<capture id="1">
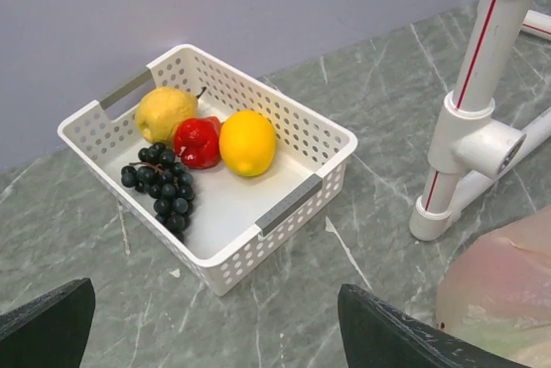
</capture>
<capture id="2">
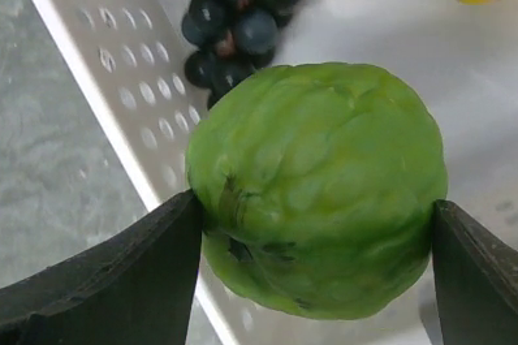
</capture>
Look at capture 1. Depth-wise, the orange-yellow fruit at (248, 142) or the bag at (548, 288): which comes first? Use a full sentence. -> Comparing the orange-yellow fruit at (248, 142) and the bag at (548, 288), the smaller distance from the camera belongs to the bag.
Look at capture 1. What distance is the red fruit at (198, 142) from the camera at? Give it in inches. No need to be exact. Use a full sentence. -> The z-distance from the camera to the red fruit at (198, 142) is 20 inches.
